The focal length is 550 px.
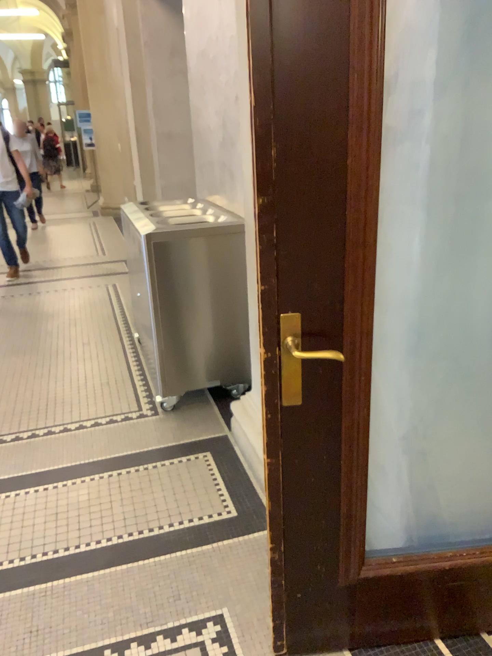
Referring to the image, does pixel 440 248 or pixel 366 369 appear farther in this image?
pixel 440 248

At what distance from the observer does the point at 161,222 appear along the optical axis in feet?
9.30

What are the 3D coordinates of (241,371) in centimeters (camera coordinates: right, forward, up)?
(-3, 291, -24)

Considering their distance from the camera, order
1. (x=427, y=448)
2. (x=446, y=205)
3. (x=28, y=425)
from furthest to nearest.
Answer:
(x=28, y=425)
(x=427, y=448)
(x=446, y=205)

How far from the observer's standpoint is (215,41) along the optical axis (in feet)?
9.80

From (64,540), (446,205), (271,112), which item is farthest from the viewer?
(64,540)

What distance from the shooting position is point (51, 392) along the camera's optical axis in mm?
3338

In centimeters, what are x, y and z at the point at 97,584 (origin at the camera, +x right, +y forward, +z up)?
(-52, 192, -90)

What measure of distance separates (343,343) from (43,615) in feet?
4.52

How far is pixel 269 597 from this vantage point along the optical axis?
177 centimetres

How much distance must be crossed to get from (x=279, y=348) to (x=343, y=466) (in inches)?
14.6

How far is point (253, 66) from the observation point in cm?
107

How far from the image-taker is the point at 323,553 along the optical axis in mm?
1518

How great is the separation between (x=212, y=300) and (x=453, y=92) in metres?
1.77

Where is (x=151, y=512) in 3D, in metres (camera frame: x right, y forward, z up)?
(-0.40, 2.27, -0.77)

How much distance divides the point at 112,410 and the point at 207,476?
859mm

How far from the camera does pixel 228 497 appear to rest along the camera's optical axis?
2.35 meters

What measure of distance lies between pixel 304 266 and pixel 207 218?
180 centimetres

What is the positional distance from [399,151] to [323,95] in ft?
1.59

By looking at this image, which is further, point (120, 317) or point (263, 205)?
point (120, 317)

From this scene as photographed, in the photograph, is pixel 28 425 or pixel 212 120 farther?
pixel 212 120

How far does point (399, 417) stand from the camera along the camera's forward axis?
67.0 inches

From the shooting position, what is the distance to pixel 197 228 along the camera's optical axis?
108 inches
